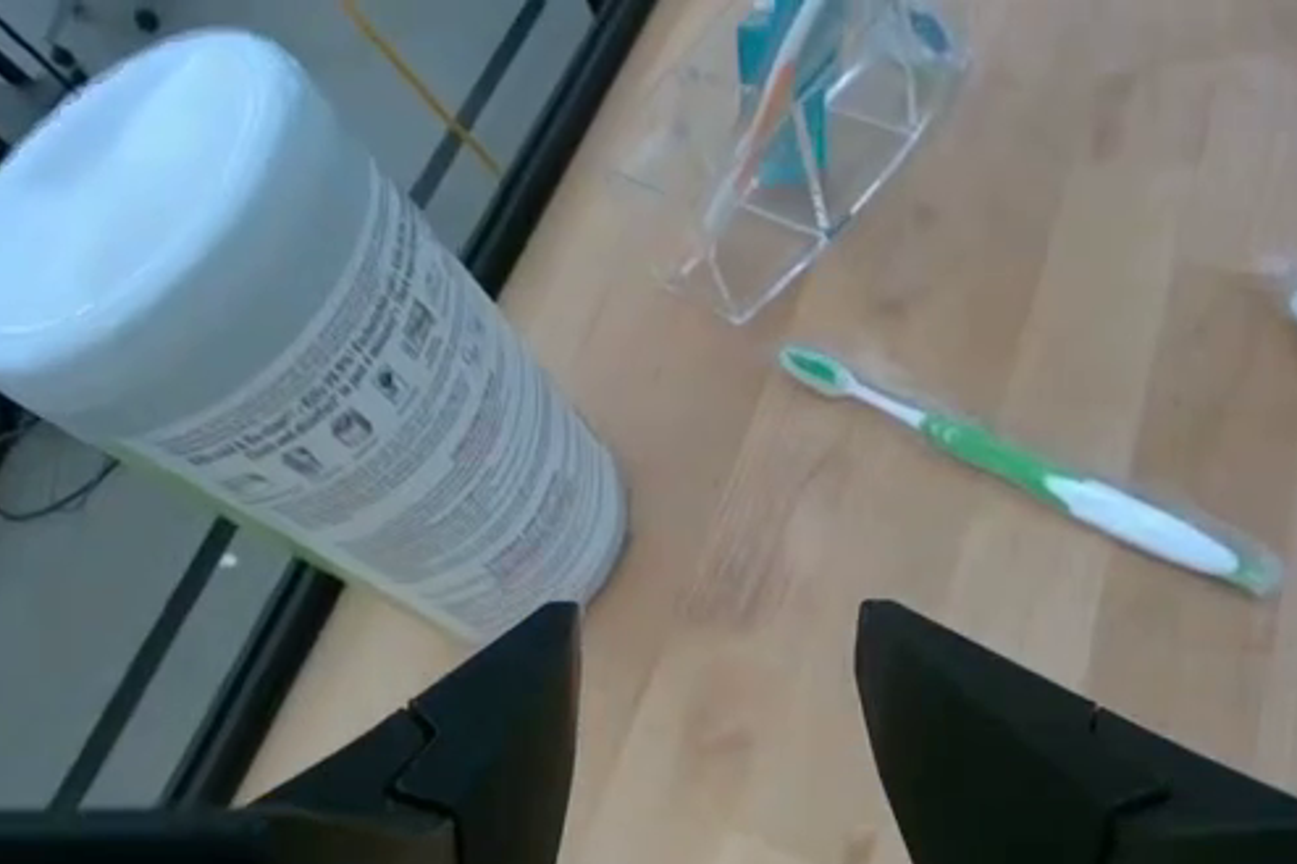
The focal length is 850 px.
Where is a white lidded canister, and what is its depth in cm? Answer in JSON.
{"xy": [290, 368], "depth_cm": 19.7}
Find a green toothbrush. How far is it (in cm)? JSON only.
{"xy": [1048, 487], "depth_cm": 29.3}
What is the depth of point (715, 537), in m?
0.34
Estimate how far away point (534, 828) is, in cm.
8.1
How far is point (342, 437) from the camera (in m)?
0.22
